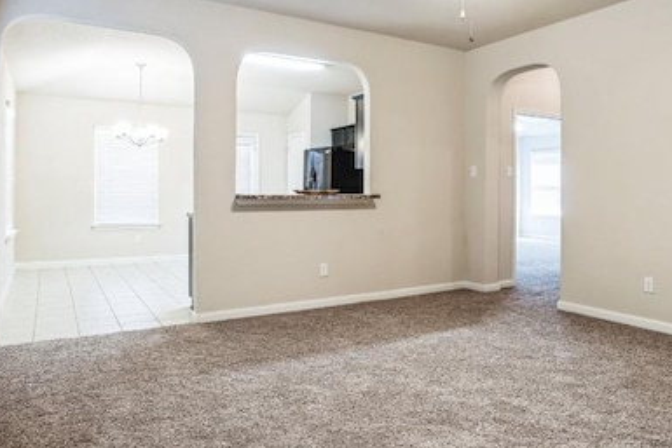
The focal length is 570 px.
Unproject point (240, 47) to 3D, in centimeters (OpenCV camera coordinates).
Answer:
(-76, -143, 460)

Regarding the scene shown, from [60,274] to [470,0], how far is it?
6.12 metres

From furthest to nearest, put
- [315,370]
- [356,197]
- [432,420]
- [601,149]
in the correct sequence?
1. [356,197]
2. [601,149]
3. [315,370]
4. [432,420]

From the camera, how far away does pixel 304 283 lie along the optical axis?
5.00 meters

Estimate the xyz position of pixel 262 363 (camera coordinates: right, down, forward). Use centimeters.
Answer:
(-42, 83, 351)

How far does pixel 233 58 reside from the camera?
4.58 m

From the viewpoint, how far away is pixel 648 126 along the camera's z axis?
156 inches

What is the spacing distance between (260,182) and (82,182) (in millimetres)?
2618

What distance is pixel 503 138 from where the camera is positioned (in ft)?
18.7

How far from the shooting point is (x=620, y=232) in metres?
4.22

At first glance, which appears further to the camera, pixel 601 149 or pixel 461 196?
pixel 461 196

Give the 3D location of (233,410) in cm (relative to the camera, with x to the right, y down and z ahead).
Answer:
(-47, 87, 279)

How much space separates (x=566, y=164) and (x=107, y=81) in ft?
19.4

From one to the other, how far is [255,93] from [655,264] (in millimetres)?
6305

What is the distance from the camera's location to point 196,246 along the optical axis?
451 centimetres

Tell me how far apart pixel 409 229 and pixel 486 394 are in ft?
9.09

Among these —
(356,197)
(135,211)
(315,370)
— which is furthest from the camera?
(135,211)

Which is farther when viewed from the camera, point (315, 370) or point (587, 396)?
point (315, 370)

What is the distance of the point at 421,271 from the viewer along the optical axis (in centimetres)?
562

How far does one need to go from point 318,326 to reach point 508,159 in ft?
9.14

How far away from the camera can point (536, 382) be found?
9.87 feet

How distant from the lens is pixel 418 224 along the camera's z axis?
5.56 metres

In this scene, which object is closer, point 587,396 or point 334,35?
point 587,396
